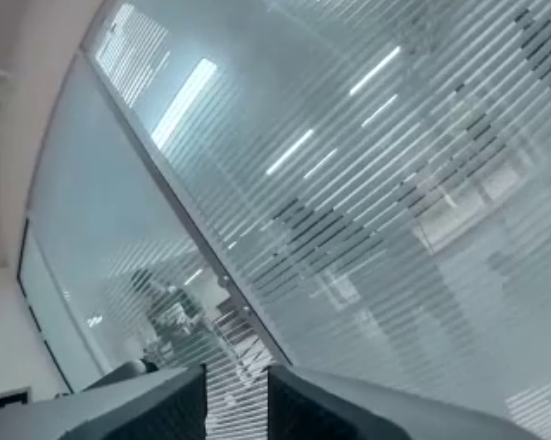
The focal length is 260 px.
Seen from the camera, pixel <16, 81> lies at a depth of 39.4 in.
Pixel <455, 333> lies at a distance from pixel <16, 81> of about 87.0 in.
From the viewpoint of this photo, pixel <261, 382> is 23.4 in away.
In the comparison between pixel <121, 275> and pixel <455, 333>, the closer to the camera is pixel <455, 333>.
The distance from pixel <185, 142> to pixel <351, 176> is 15.7 in.
